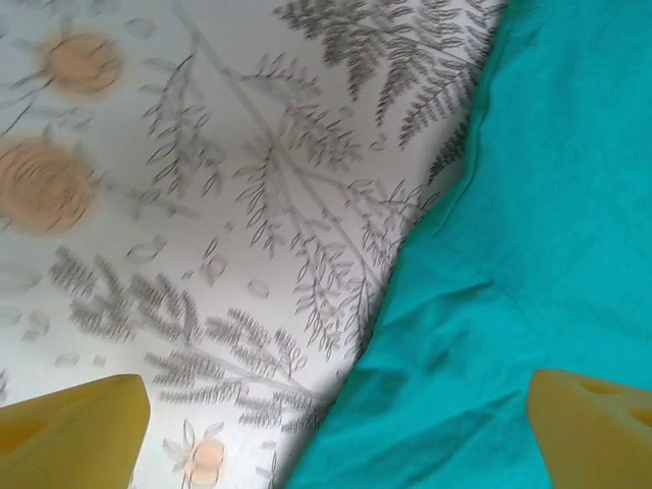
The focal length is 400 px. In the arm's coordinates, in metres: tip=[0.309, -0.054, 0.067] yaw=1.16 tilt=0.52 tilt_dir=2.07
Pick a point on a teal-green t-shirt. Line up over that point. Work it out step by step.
Teal-green t-shirt: pixel (524, 275)
Spot straight below the gripper: (287, 333)
Offset right in the picture ≈ 0.102 m
Offset up in the picture ≈ 0.015 m
Picture right, in the arm's axes = (cos(yaw), sin(yaw)) = (cos(1.16), sin(1.16)) = (0.399, 0.917)
Picture up, in the arm's axes = (-sin(yaw), cos(yaw)) = (-0.917, 0.399)
Move = offset right · picture right + offset up · picture up = 0.102 · (0.399, 0.917) + 0.015 · (-0.917, 0.399) = (0.027, 0.100) m
Goal = tip + move = (0.309, -0.054) + (0.027, 0.100) = (0.336, 0.046) m
Length of the move = √(0.027² + 0.100²) = 0.104 m
Already lined up (within 0.02 m)? 0.104 ≥ 0.02, so no
